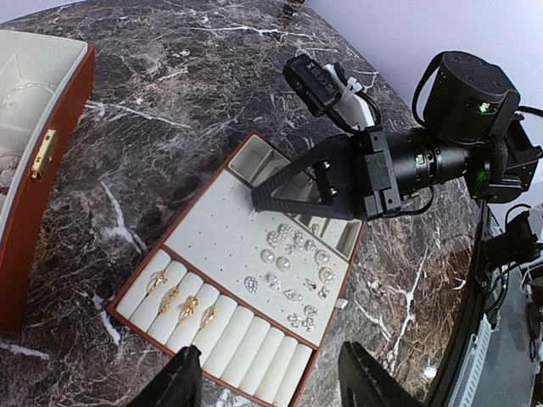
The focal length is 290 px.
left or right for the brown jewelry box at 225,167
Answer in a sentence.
Horizontally, the brown jewelry box at 225,167 is offset from the gripper to the left.
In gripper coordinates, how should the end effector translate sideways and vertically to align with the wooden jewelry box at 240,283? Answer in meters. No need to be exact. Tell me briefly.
You'd move 0.02 m to the left and 0.05 m down.
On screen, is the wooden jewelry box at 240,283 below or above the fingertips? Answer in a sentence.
The wooden jewelry box at 240,283 appears above the fingertips in the photo.
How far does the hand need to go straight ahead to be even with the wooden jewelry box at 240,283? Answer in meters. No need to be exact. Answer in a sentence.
Moving straight along its axis, the tool tip reaches the level of the wooden jewelry box at 240,283 after 0.11 m.
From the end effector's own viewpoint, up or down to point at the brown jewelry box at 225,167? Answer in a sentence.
In this camera frame, the fingers aim at the brown jewelry box at 225,167 once they move up.
